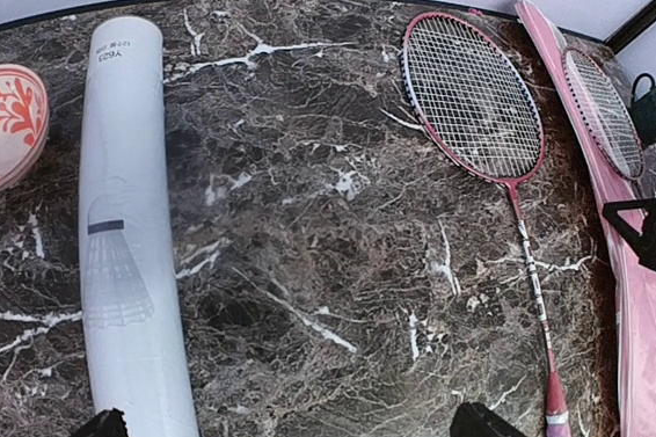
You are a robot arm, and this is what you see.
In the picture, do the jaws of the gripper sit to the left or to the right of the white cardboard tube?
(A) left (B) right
(B) right
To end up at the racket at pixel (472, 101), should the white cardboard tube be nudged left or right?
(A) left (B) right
(B) right
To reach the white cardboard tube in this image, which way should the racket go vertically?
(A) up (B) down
(B) down
